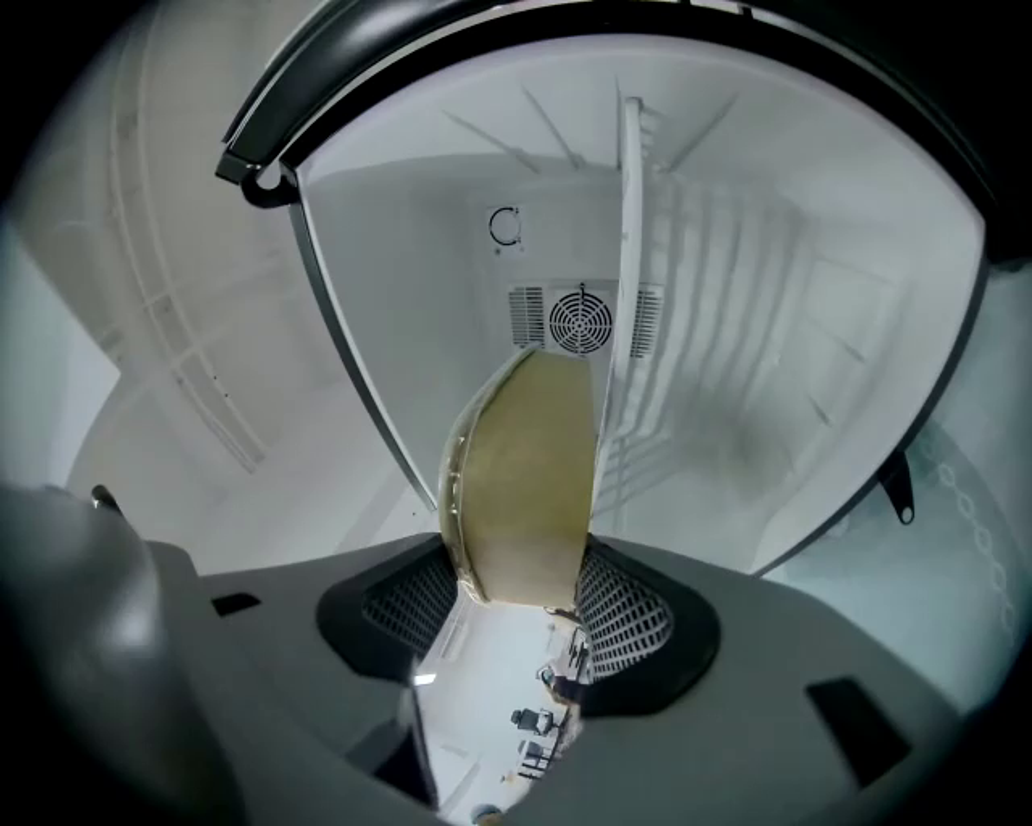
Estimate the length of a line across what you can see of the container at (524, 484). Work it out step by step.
True size ≈ 4.9 cm
Edges: (442, 468), (593, 483)
Size in pixels = √((593 - 442)² + (483 - 468)²) = 152 px
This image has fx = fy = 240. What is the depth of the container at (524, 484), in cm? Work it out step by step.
Distance = focal length · true size / size in pixels = 240 · 4.9 / 152 = 7.7 cm
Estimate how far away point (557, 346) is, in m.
0.33
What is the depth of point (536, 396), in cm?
8.7
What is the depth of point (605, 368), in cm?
32.4
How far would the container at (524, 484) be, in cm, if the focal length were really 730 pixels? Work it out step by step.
Distance = focal length · true size / size in pixels = 730 · 4.9 / 152 = 23.5 cm
